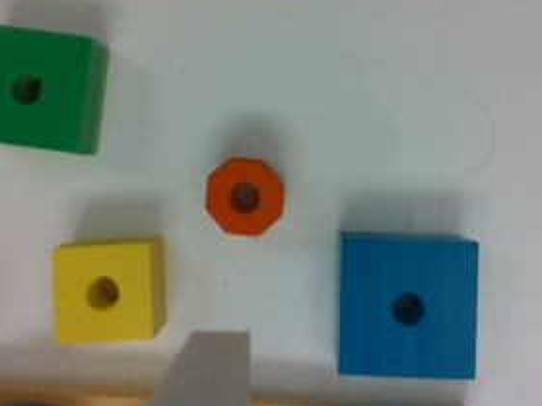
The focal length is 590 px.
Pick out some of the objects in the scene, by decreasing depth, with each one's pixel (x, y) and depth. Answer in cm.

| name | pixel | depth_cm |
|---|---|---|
| orange octagonal block | [243, 197] | 32.9 |
| yellow square block | [111, 290] | 32.6 |
| blue square block | [408, 304] | 32.3 |

